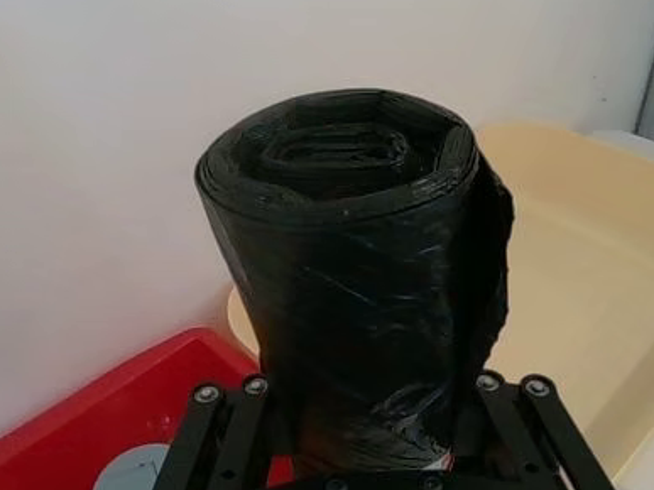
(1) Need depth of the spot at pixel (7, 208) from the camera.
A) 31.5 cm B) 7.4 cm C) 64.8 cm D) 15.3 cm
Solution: A)
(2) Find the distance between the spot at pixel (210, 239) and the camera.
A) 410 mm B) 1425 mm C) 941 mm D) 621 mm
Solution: A)
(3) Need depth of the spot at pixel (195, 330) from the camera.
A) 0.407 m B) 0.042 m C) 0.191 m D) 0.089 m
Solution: A)
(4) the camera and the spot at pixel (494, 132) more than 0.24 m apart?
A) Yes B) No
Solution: A)
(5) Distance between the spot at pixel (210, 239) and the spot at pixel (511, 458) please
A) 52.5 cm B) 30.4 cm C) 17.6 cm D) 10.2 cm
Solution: B)
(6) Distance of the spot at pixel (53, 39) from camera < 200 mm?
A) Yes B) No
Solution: B)
